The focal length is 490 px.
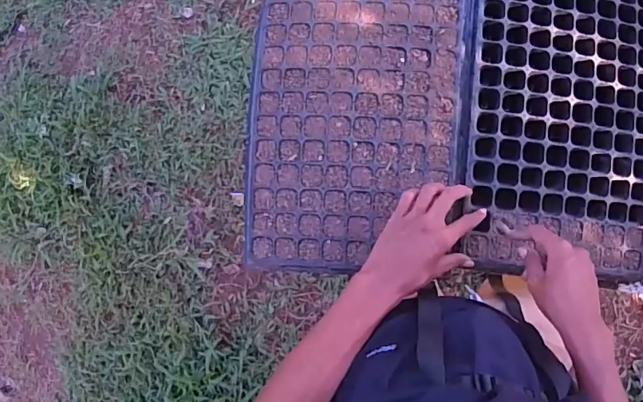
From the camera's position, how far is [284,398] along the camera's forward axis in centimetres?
40.7

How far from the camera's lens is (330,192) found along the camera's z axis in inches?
24.71

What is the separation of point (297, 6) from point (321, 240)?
318mm

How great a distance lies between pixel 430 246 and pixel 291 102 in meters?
0.262

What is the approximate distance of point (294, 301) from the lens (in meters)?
1.441

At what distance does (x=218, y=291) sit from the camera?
1.490 m

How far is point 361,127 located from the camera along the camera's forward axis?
617 millimetres

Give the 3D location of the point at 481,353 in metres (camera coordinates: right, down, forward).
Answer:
(0.140, 0.134, 0.402)

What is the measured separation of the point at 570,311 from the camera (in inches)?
16.49

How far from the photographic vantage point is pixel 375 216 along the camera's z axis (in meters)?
0.619

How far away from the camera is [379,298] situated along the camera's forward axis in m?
0.503

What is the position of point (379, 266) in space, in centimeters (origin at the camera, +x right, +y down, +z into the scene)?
(6.3, 7.2, 52.7)

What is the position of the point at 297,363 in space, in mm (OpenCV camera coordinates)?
(-25, 149, 439)

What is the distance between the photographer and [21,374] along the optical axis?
1700 millimetres

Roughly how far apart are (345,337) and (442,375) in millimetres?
117

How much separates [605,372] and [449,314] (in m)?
0.172

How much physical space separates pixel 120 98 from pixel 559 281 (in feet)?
4.733
